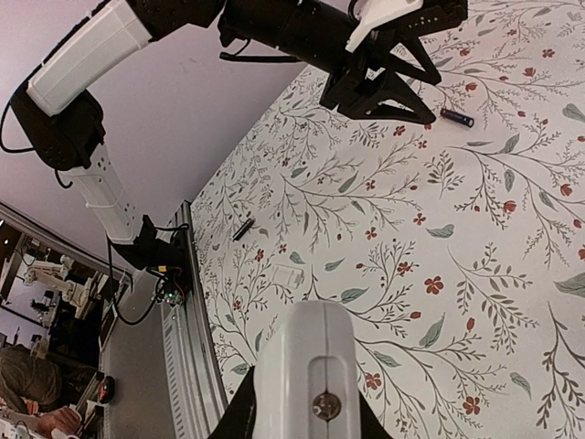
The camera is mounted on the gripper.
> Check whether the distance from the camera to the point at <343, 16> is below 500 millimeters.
Yep.
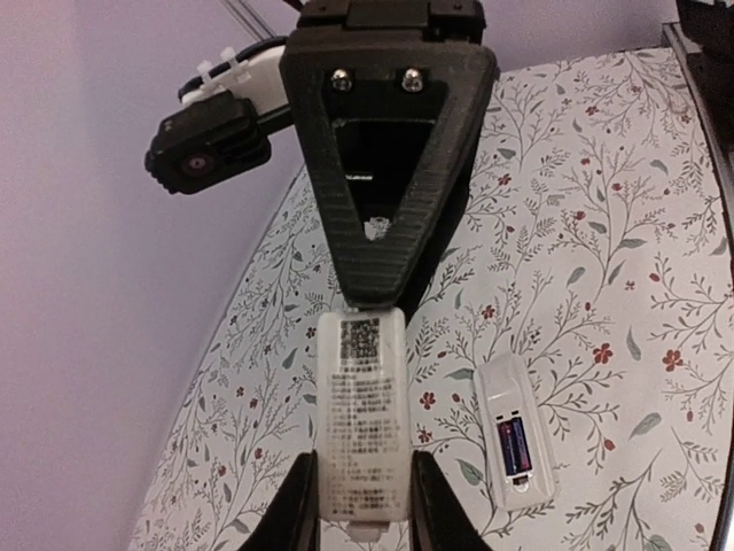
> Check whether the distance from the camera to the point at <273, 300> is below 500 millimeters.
Nope.
